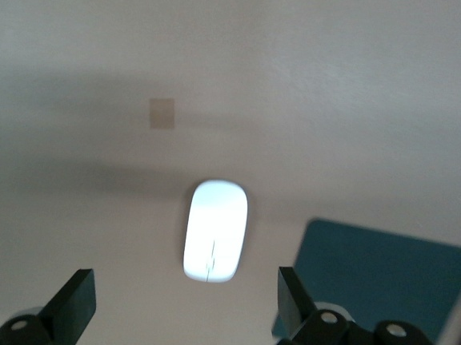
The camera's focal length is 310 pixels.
Q: how wide would u say the mouse at (218, 211) is
A: 6.0 cm
Q: Depth of the mouse at (218, 211) from the viewer?
A: 32.3 cm
